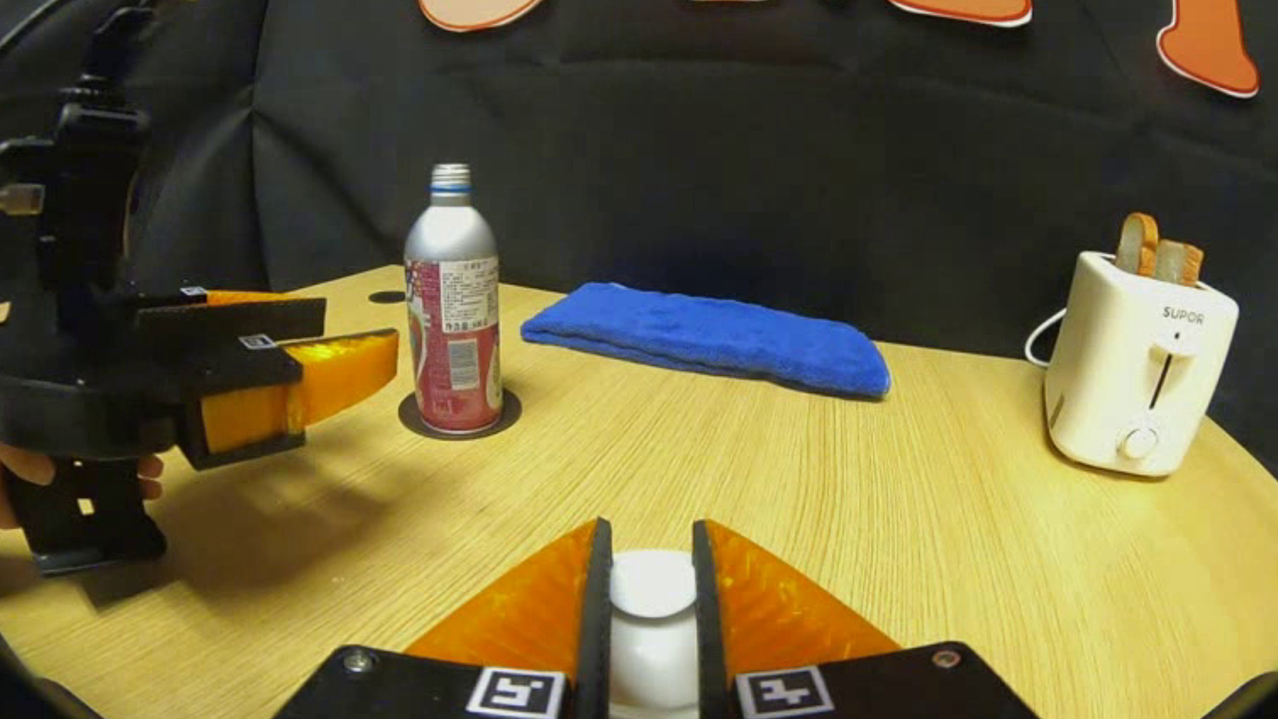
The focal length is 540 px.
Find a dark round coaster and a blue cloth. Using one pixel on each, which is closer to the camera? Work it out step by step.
Dark round coaster: pixel (411, 412), depth ≈ 40.2 cm
Blue cloth: pixel (682, 333), depth ≈ 55.1 cm
Compare the depths: 40.2 < 55.1
Answer: dark round coaster
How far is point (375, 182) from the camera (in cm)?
82.3
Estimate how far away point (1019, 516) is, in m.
0.272
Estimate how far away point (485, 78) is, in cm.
66.6
